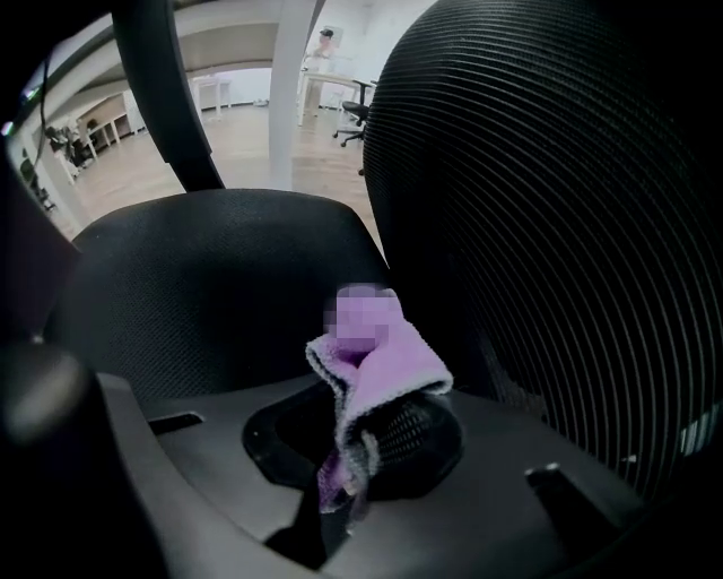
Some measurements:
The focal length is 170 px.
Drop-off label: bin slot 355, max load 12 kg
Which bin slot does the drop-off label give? The label says bin slot 355.
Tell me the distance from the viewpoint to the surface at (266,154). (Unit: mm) 1101 mm or so.
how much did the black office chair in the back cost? Can't tell from a photo.
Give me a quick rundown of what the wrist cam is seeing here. A fisheye view looks down at black office chair parts, with a purple cloth with a pale edge bunched up near the middle. A ribbed black surface fills much of the right side. Behind it there's a bright room with a wood-look floor, white tables and a person in the distance.
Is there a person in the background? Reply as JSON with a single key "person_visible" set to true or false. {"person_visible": true}
